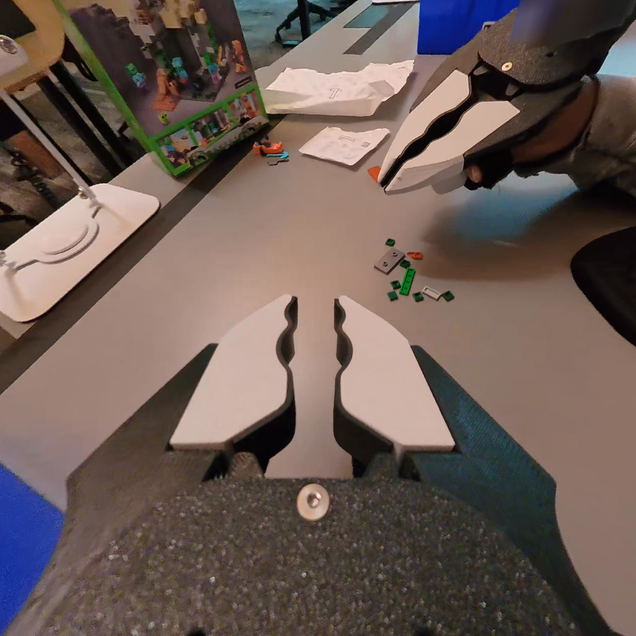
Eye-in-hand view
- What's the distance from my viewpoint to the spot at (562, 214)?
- Estimated at 27.8 cm.
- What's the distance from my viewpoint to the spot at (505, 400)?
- Estimated at 19.9 cm.
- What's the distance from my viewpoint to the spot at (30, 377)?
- Estimated at 26.6 cm.
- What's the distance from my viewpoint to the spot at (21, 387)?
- Estimated at 26.1 cm.
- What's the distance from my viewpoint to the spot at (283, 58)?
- Estimated at 63.9 cm.
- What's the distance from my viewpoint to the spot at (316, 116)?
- Estimated at 45.6 cm.
